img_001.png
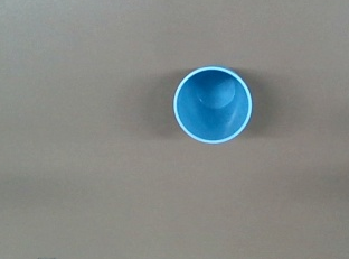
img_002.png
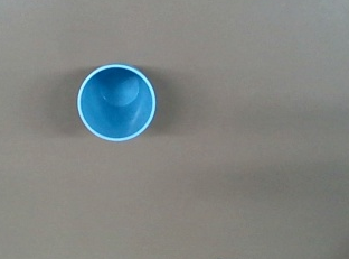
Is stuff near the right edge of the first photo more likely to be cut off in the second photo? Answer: no
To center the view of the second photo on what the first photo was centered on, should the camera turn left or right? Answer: left
